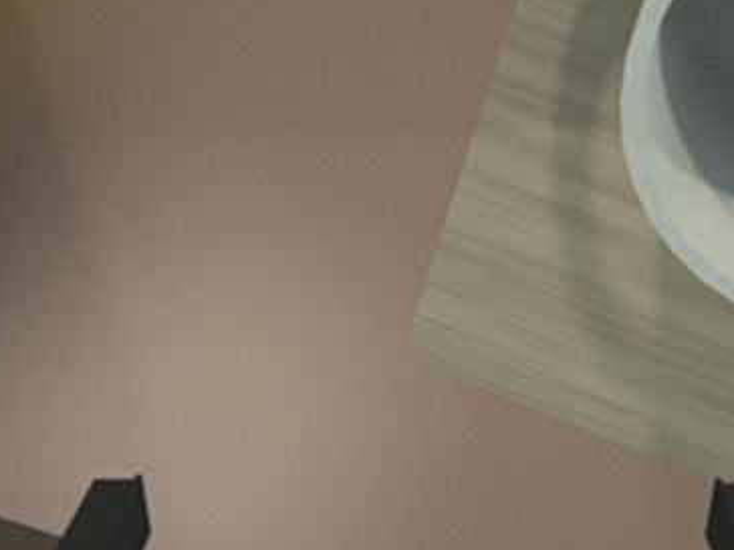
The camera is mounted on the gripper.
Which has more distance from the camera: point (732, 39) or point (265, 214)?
point (265, 214)
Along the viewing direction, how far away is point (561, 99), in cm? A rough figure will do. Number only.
22
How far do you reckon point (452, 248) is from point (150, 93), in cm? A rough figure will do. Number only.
10
